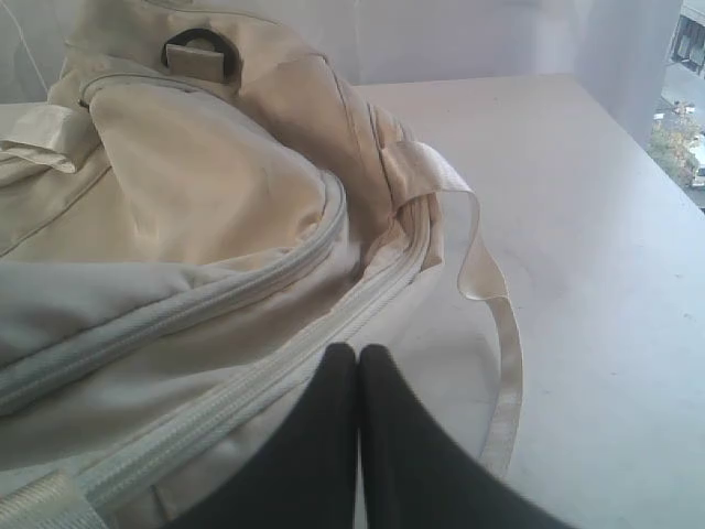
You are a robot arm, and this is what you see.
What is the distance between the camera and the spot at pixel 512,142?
56 centimetres.

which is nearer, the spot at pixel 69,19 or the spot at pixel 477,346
The spot at pixel 477,346.

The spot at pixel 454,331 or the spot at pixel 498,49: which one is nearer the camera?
The spot at pixel 454,331.

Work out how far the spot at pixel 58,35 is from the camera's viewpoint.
76 centimetres.

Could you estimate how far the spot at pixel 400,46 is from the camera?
75 centimetres.

